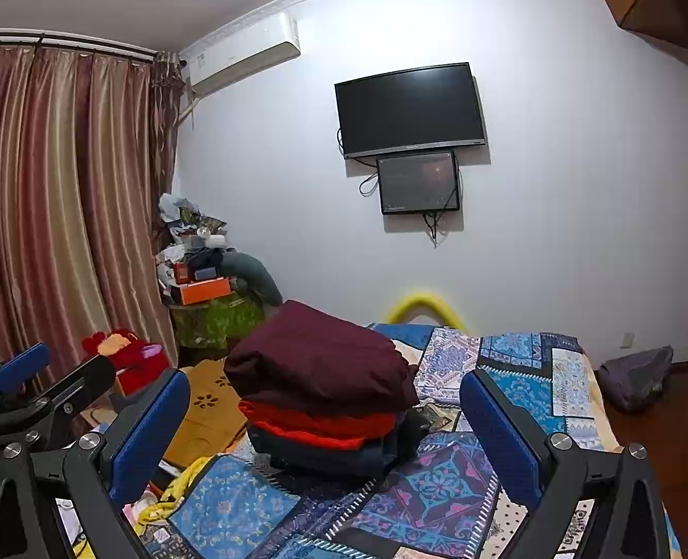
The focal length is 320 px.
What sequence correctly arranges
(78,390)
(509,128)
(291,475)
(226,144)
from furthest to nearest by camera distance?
(226,144) > (509,128) > (291,475) > (78,390)

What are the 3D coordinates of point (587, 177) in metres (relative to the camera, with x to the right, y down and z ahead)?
(1.212, -0.500, 1.182)

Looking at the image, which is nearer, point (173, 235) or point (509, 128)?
point (509, 128)

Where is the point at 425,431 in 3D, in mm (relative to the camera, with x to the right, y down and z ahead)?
(162, 293, 561)

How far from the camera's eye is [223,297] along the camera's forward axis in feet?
5.500

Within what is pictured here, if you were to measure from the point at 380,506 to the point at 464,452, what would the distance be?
0.186 m

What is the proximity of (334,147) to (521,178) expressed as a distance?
3.233ft

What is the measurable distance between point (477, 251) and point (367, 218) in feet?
1.953

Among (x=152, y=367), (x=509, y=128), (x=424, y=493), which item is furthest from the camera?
(x=509, y=128)

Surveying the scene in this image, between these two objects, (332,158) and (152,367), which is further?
(332,158)

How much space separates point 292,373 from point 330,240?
137.5 cm

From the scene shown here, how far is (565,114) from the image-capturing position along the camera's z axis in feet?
3.762

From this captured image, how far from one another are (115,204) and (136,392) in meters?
1.157

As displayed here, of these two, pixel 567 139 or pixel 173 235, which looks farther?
pixel 173 235

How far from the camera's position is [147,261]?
5.526ft

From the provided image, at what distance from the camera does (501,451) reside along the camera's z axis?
89 mm

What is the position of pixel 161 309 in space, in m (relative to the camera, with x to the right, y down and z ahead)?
(-1.108, 0.179, 1.728)

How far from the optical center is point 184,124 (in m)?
1.958

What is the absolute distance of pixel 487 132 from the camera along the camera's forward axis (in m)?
1.332

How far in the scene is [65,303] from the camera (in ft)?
3.955

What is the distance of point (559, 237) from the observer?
1.314m

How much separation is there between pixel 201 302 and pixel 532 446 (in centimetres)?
175.2

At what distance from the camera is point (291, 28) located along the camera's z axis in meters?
1.458
